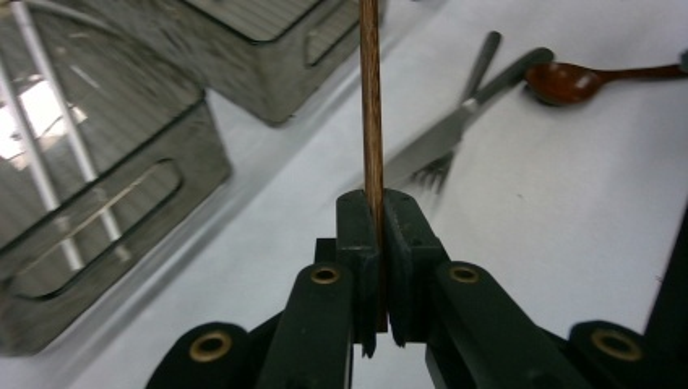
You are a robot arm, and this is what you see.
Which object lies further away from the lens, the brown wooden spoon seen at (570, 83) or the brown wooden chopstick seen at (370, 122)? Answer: the brown wooden spoon
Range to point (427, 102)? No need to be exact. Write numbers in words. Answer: twenty-seven centimetres
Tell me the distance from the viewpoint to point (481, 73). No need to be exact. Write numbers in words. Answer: twenty-eight centimetres
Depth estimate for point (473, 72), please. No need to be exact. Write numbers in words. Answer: twenty-eight centimetres
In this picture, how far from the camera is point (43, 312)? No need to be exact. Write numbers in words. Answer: seventeen centimetres
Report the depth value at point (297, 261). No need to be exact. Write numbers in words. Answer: twenty-two centimetres
